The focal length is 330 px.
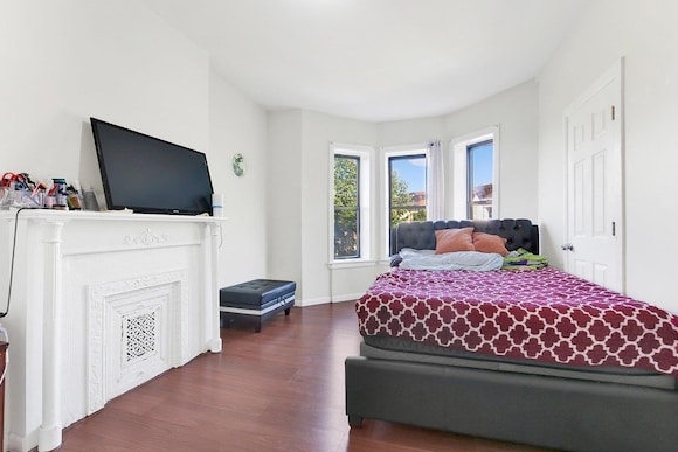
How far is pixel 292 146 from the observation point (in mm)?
4636

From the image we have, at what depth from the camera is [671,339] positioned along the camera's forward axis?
144cm

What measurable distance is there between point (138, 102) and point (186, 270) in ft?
4.37

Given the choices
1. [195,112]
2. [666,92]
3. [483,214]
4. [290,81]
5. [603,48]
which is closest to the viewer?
[666,92]

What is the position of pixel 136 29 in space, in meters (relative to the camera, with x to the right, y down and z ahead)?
(-1.47, -1.43, 2.39)

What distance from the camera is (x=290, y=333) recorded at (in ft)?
11.3

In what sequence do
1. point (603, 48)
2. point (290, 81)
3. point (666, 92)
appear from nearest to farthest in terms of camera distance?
point (666, 92), point (603, 48), point (290, 81)

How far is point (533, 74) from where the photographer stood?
3582mm

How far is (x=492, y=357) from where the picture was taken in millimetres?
1648

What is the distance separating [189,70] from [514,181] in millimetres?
3650

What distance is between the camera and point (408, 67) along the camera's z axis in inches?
134

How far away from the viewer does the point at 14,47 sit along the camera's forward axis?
5.55ft

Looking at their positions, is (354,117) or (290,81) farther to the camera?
(354,117)

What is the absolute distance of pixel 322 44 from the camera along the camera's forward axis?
2997 millimetres

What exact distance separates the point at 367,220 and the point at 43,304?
402 cm

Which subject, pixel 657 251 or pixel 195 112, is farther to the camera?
pixel 195 112

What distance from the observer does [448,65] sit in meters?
3.36

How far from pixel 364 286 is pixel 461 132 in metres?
2.66

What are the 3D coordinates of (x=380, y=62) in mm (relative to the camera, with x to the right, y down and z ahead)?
(418, -1647, 3320)

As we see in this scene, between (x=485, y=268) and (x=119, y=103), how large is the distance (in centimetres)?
328

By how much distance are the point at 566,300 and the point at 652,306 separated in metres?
0.34

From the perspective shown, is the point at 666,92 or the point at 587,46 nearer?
the point at 666,92

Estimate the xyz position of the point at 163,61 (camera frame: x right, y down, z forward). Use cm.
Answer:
(-141, -132, 263)
